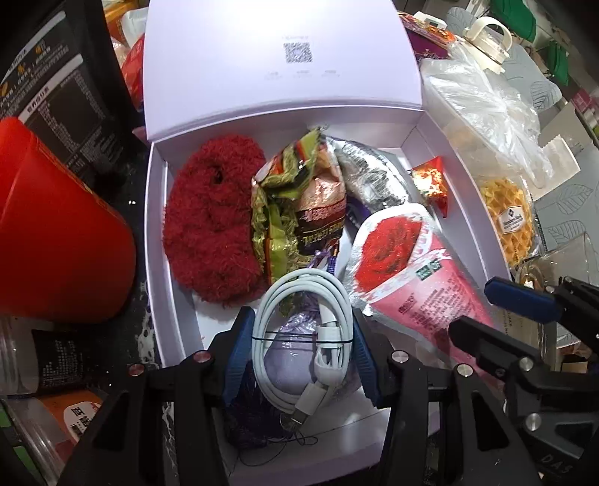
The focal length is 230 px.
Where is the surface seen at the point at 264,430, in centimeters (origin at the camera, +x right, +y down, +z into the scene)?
(-2.1, 11.1, 11.1)

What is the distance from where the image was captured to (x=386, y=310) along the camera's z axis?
116mm

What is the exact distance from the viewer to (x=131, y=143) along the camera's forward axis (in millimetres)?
153

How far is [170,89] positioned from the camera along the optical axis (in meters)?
0.107

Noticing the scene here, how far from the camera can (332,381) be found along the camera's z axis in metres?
0.098

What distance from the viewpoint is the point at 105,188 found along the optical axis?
0.487 feet

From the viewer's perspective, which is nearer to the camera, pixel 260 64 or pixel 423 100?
pixel 260 64

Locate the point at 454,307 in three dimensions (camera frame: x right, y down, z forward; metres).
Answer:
(0.087, 0.030, 0.104)

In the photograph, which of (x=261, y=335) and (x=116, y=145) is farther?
(x=116, y=145)

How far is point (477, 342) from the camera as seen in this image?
0.257 ft

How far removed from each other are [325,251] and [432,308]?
2.73 inches

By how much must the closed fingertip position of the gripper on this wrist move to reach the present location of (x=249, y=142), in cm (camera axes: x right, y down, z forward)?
(-3.1, -10.5, 0.1)

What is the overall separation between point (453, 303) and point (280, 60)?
0.188 meters

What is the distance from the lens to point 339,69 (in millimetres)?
125

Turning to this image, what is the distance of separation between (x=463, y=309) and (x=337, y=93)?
16.1 cm

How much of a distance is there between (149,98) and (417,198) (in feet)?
0.645

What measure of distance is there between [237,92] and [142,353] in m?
0.199

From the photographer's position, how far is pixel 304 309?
0.115m

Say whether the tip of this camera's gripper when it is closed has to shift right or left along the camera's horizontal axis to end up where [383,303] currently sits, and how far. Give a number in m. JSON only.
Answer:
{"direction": "right", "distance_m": 0.046}

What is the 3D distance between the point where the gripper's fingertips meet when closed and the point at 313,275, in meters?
0.030

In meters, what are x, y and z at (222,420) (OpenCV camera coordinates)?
(-0.049, 0.107, 0.113)

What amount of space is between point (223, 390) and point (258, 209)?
81 mm

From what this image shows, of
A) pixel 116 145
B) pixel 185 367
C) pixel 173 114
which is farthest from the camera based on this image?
pixel 116 145

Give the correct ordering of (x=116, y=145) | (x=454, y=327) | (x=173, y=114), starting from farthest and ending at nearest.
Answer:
(x=116, y=145), (x=173, y=114), (x=454, y=327)

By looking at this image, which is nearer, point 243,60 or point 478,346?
point 478,346

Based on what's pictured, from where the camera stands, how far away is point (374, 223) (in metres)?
0.123

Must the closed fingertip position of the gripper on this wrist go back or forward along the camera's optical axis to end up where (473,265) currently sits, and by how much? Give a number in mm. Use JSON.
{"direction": "forward", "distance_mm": 19}
